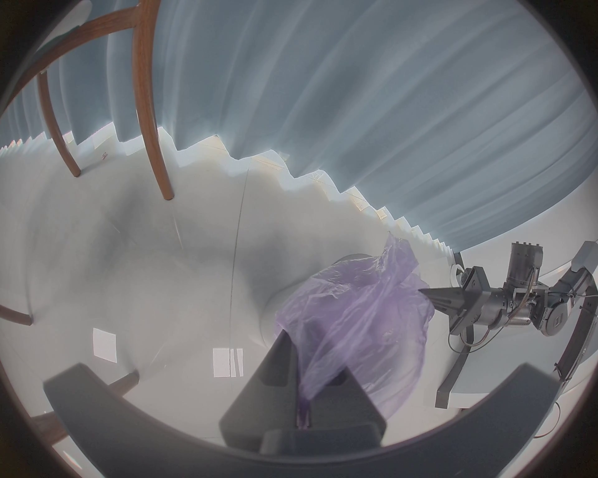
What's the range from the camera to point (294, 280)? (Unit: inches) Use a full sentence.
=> The range from the camera to point (294, 280) is 16.6 inches.
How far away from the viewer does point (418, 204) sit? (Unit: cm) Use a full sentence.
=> Along the camera's viewing axis, point (418, 204) is 66.6 centimeters out.
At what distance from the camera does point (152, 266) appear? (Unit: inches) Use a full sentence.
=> The estimated depth of point (152, 266) from the camera is 10.5 inches.
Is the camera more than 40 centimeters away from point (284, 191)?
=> yes
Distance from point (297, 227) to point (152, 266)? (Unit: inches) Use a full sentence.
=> The estimated distance from point (297, 227) to point (152, 266) is 15.3 inches.
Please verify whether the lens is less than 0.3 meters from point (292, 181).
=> no
